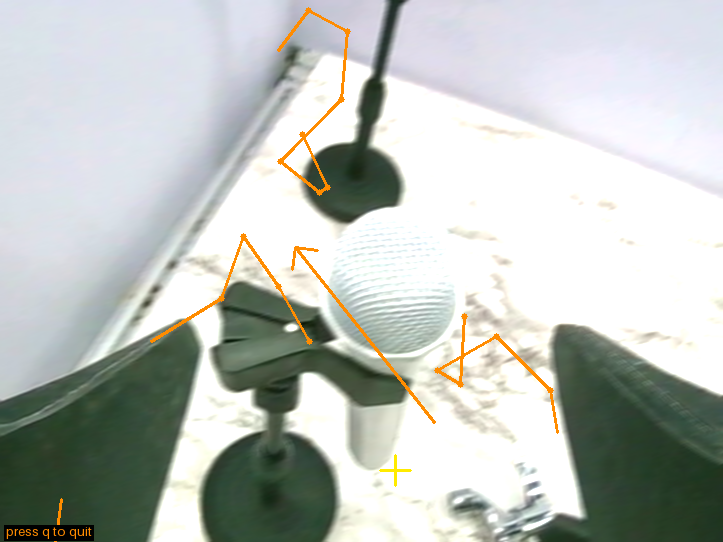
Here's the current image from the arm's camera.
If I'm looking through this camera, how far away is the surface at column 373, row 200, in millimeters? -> 668 millimeters
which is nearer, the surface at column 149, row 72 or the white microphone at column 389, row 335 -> the white microphone at column 389, row 335
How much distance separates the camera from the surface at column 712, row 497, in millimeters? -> 72 millimeters
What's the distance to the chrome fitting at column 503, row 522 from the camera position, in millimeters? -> 499 millimeters
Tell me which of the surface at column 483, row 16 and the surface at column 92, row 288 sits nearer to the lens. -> the surface at column 92, row 288
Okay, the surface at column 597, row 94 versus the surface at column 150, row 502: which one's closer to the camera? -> the surface at column 150, row 502
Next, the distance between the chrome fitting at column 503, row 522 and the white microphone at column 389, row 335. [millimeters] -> 370 millimeters
